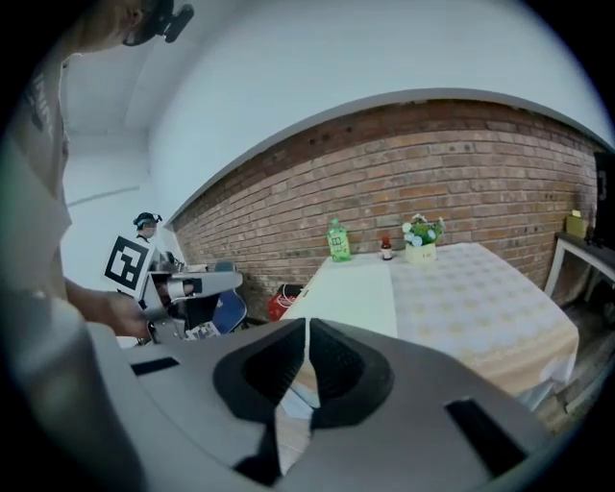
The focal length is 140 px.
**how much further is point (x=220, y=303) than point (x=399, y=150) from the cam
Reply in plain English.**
Behind point (x=399, y=150), at a greater camera distance, sits point (x=220, y=303), by 579 mm.

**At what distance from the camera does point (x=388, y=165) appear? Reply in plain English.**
From the lens, point (x=388, y=165) is about 555 mm away.

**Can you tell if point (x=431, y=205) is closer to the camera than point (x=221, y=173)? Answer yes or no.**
Yes

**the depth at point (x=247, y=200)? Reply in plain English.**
The z-distance from the camera to point (x=247, y=200) is 932 mm.

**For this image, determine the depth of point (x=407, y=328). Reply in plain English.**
Point (x=407, y=328) sits 265 mm from the camera.

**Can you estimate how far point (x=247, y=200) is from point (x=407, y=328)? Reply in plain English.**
The 3D distance between point (x=407, y=328) and point (x=247, y=200) comes to 1060 mm.

